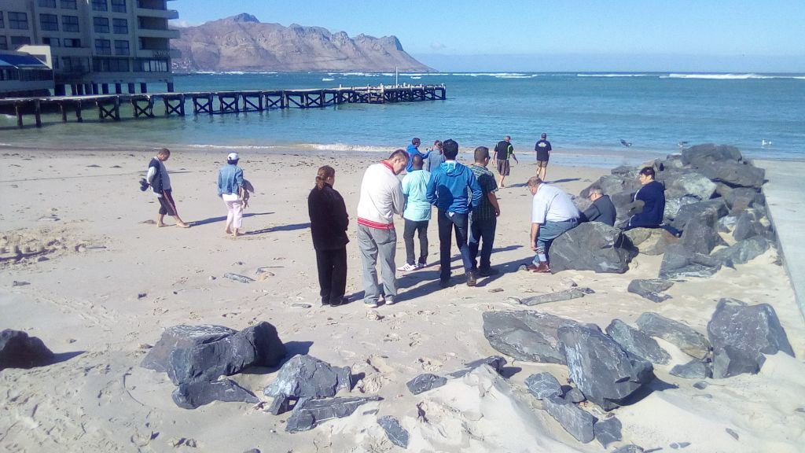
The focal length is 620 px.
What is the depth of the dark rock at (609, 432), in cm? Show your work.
Endpoints: (606, 418), (606, 447)
Real size ≈ 18.3 cm
Size in pixels = 447 − 418 = 29 px
Distance = focal length × real size ÷ size in pixels = 620 × 18.3 ÷ 29 = 391.2 cm
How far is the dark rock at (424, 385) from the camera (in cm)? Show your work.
Endpoints: (408, 390), (445, 377)
Real size ≈ 27.7 cm
Size in pixels = √((445 − 408)² + (390 − 377)²) = 39 px
Distance = focal length × real size ÷ size in pixels = 620 × 27.7 ÷ 39 = 440.4 cm
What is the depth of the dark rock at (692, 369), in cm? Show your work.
Endpoints: (670, 370), (711, 370)
Real size ≈ 30.6 cm
Size in pixels = 711 − 670 = 41 px
Distance = focal length × real size ÷ size in pixels = 620 × 30.6 ÷ 41 = 462.7 cm
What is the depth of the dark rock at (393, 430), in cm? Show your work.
Endpoints: (380, 417), (407, 447)
Real size ≈ 25.6 cm
Size in pixels = √((407 − 380)² + (447 − 417)²) = 40 px
Distance = focal length × real size ÷ size in pixels = 620 × 25.6 ÷ 40 = 396.8 cm
